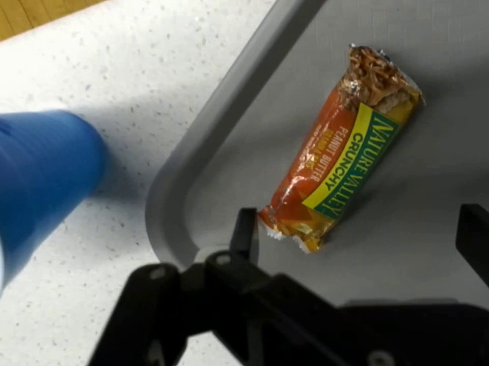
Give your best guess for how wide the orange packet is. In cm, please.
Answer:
~4.1 centimeters
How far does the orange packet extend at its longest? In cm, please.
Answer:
~12.1 centimeters
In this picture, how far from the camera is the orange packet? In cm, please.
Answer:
~20.7 centimeters
